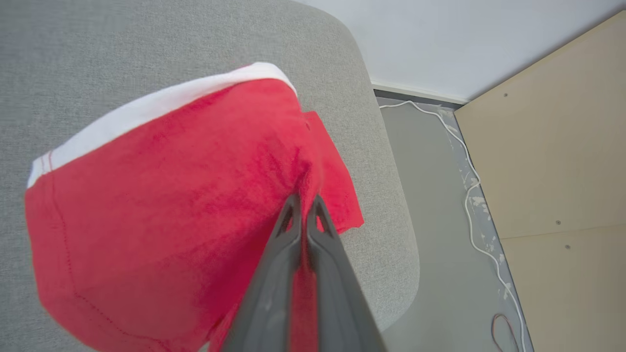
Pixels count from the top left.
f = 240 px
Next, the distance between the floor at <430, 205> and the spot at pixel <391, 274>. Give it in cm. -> 61.9 centimetres
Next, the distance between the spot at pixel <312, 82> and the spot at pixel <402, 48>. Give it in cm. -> 50.6 centimetres
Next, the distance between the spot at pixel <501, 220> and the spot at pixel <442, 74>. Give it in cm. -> 62.4 centimetres
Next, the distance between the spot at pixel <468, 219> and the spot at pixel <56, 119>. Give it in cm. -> 107.7 centimetres
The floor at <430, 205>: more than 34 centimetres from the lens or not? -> yes
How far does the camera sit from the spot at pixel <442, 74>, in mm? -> 839 millimetres
